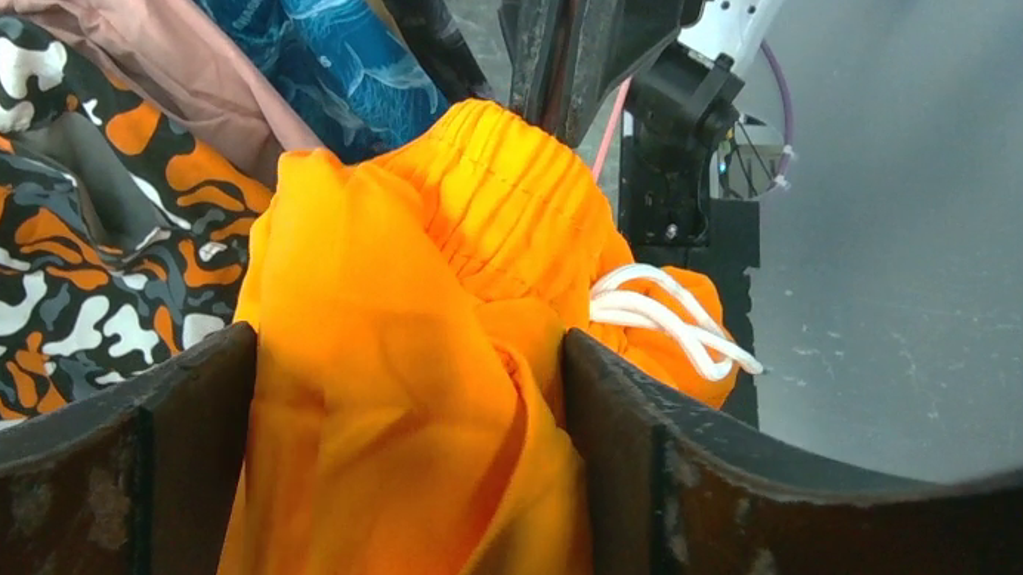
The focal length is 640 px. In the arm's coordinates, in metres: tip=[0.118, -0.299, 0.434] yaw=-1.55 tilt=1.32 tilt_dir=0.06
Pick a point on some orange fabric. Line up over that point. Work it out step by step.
Orange fabric: pixel (433, 250)
Spot straight below the gripper: (408, 336)
Gap right in the picture ≈ 0.010 m
Gap up in the picture ≈ 0.011 m
Picture right, in the arm's axes = (cos(yaw), sin(yaw)) = (cos(-1.55), sin(-1.55)) = (0.021, -1.000)
Picture up, in the arm's axes = (-sin(yaw), cos(yaw)) = (1.000, 0.021)
Move = gap right × picture right + gap up × picture up = 0.010 × (0.021, -1.000) + 0.011 × (1.000, 0.021) = (0.011, -0.010) m
Target = tip + move = (0.118, -0.299) + (0.011, -0.010) = (0.129, -0.309) m
Length of the move = √(0.011² + (-0.010)²) = 0.015 m
Lined up to begin with (within 0.02 m)? 0.015 < 0.02, so yes
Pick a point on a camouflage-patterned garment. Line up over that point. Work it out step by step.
Camouflage-patterned garment: pixel (28, 256)
Spot straight below the gripper: (408, 336)
Gap right in the picture ≈ -0.336 m
Gap up in the picture ≈ 0.147 m
Picture right, in the arm's axes = (cos(yaw), sin(yaw)) = (cos(-1.55), sin(-1.55)) = (0.021, -1.000)
Picture up, in the arm's axes = (-sin(yaw), cos(yaw)) = (1.000, 0.021)
Move = gap right × picture right + gap up × picture up = -0.336 × (0.021, -1.000) + 0.147 × (1.000, 0.021) = (0.140, 0.339) m
Target = tip + move = (0.118, -0.299) + (0.140, 0.339) = (0.258, 0.040) m
Length of the move = √(0.140² + 0.339²) = 0.367 m
Lined up to begin with (within 0.02 m)? 0.367 ≥ 0.02, so no
